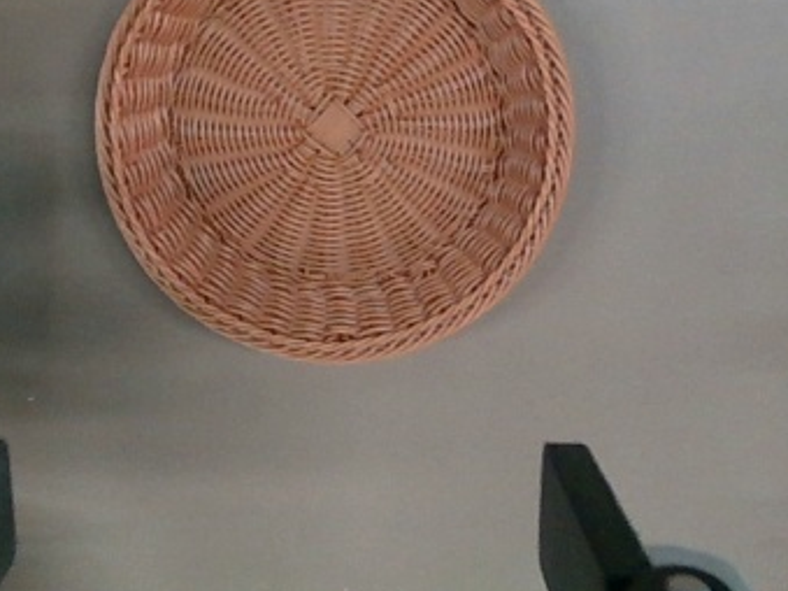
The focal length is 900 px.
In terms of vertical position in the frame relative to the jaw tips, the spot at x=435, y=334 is further up.
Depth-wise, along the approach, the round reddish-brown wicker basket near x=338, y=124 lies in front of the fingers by 17.1in.
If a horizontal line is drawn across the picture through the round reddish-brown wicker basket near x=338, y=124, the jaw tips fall below it.
